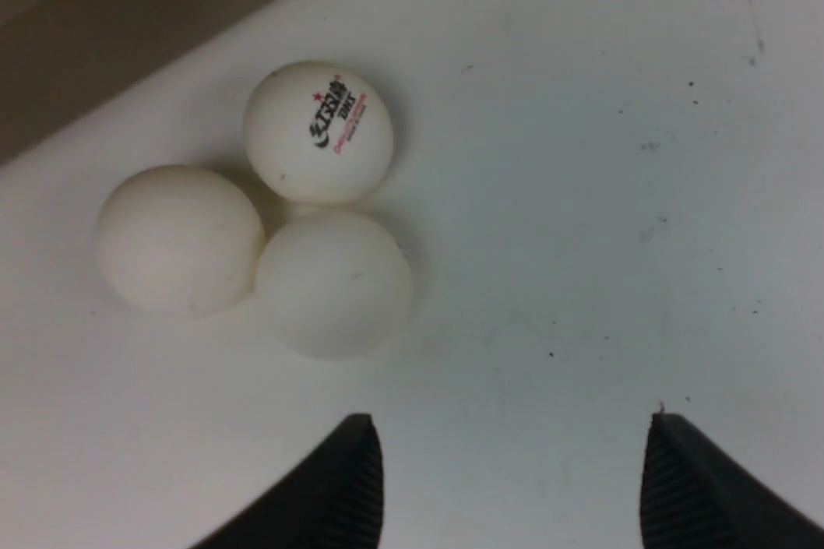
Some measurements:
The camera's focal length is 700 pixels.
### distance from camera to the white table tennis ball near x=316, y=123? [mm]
183 mm

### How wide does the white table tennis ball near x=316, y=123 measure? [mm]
40 mm

